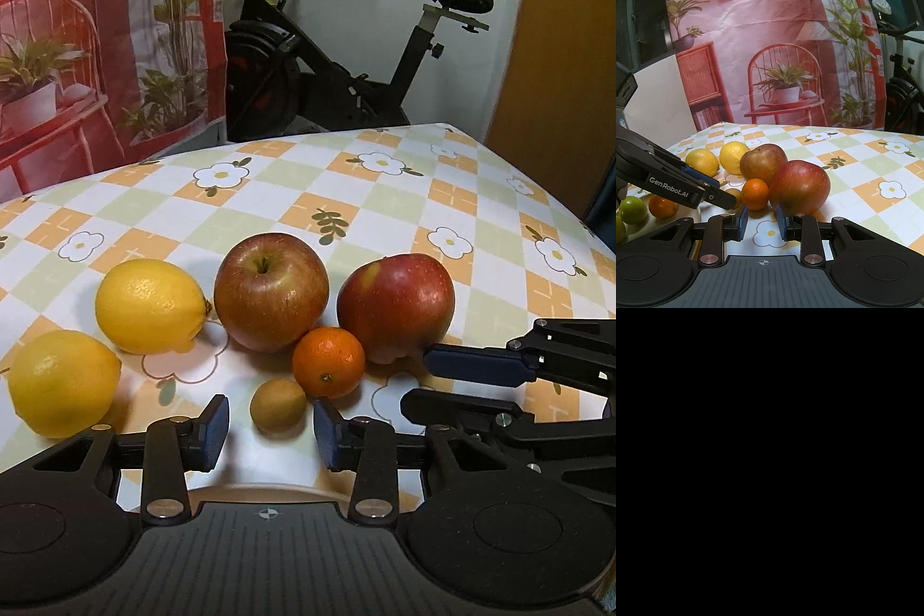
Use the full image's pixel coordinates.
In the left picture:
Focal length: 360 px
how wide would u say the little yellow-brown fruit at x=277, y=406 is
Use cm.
About 3 cm
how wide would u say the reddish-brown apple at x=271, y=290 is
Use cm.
About 6 cm
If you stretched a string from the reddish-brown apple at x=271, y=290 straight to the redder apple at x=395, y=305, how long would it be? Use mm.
About 62 mm
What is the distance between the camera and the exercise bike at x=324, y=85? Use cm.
About 99 cm
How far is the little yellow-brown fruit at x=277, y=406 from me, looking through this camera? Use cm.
About 17 cm
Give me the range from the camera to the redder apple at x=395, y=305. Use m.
About 0.17 m
